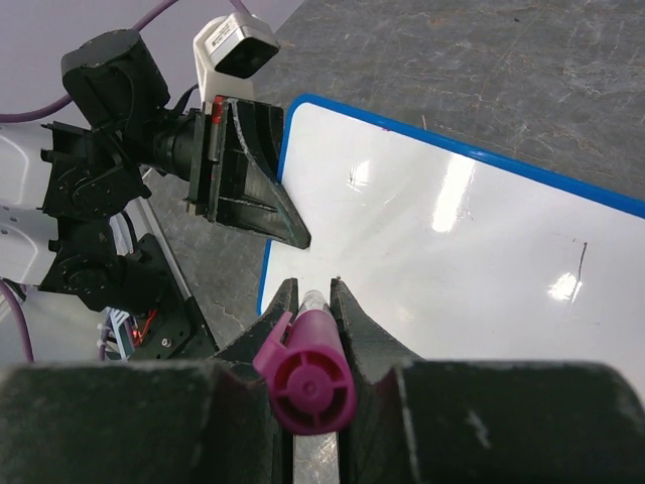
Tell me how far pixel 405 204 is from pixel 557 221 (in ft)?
0.289

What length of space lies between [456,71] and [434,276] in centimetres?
28.3

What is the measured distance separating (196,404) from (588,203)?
7.54 inches

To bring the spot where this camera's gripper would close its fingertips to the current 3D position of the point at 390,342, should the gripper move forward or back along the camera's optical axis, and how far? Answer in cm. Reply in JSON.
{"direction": "back", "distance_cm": 6.0}

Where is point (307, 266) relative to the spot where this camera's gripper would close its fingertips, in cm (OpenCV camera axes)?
(-0.7, 0.0, 15.0)

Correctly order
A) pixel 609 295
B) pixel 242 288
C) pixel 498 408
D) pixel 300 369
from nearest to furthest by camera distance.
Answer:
pixel 498 408 → pixel 300 369 → pixel 609 295 → pixel 242 288

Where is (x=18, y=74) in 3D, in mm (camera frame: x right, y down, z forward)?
(-429, -239, 553)

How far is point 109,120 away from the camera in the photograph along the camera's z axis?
32.7cm

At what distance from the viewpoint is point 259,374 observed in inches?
2.63

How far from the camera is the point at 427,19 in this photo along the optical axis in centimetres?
47.0

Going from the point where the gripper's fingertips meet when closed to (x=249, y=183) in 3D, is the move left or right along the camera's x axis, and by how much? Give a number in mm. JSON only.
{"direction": "left", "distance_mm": 54}

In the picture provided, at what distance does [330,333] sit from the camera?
8.6 centimetres

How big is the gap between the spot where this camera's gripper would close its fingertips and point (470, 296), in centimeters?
11.5

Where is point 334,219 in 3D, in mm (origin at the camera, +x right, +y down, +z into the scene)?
(9, -16, 276)

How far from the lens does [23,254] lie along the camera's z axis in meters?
0.357

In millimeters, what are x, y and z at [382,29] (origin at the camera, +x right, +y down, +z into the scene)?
(80, -274, 504)

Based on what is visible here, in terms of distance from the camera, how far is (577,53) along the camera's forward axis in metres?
0.357

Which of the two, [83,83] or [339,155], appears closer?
[339,155]

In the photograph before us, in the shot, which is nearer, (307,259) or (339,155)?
(339,155)

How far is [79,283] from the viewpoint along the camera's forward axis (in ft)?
1.296

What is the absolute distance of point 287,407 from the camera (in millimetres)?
72

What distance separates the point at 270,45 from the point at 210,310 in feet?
0.970

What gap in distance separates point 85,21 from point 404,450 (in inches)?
27.83

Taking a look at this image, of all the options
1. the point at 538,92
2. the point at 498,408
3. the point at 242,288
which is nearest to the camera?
the point at 498,408

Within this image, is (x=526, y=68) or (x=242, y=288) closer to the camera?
(x=526, y=68)

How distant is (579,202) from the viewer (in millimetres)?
175

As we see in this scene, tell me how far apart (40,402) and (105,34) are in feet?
1.199
